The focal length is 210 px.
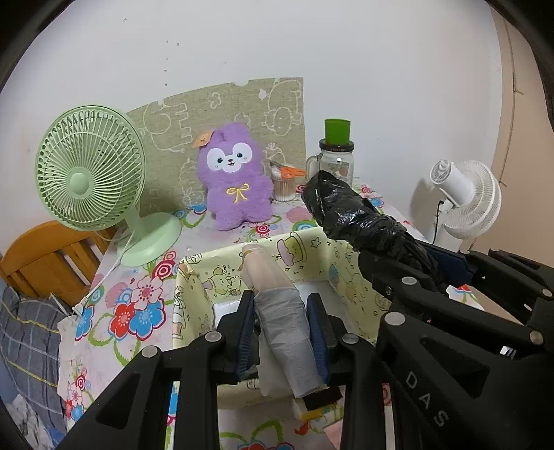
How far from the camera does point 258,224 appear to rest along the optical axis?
42.9 cm

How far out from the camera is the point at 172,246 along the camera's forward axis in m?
0.400

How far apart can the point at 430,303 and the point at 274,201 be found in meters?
0.454

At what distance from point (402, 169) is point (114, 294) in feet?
2.799

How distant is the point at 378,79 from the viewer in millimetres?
399

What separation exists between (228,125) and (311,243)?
13.11 inches

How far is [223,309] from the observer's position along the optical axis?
27.3 centimetres

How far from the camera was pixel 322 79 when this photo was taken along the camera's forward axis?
388 mm

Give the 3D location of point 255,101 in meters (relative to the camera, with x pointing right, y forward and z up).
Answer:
(-0.053, 0.396, 0.313)

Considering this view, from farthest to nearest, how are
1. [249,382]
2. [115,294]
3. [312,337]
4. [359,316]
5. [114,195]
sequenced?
[115,294]
[114,195]
[359,316]
[249,382]
[312,337]

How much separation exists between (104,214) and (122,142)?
0.386ft

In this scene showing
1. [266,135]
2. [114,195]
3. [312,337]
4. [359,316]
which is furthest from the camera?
[266,135]

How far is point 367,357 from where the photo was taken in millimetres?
63

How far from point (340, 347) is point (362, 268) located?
6.1 cm

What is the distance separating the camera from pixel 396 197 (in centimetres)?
66.8

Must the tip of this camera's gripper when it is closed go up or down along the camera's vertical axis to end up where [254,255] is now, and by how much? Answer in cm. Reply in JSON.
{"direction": "up", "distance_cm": 2.7}

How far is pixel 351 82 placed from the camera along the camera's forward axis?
0.400 meters

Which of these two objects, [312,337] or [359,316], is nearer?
[312,337]

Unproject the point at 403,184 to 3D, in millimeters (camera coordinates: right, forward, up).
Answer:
(439, 640, 203)

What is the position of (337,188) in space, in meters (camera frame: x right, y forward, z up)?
(0.036, 0.127, 0.034)

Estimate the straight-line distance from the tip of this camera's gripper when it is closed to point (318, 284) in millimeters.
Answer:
174

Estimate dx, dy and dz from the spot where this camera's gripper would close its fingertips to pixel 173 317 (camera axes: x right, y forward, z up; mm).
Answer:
(-95, 36, -33)

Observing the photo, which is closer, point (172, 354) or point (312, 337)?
point (172, 354)

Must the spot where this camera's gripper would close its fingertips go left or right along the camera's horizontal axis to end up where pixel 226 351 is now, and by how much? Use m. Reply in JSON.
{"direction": "left", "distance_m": 0.020}

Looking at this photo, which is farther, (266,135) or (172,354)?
(266,135)

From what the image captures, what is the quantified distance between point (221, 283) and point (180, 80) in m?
0.425

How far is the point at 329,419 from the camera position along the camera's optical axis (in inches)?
6.44
